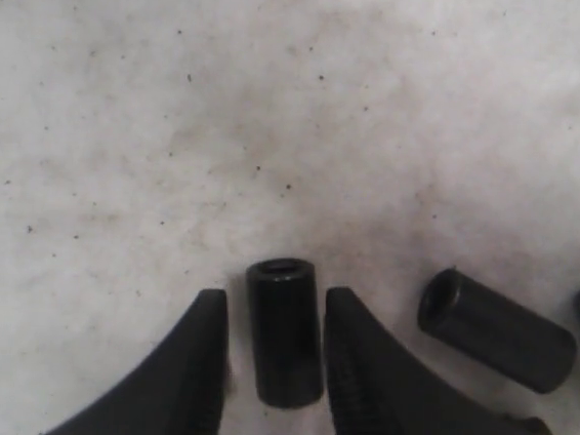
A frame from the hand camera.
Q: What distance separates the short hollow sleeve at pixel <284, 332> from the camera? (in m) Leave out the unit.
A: 0.12
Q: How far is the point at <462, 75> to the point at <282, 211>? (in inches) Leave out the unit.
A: 2
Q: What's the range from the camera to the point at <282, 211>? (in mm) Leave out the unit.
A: 134
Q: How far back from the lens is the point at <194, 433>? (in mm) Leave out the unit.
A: 75
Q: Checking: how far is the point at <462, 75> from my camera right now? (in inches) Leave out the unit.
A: 5
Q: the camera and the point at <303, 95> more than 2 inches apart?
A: yes
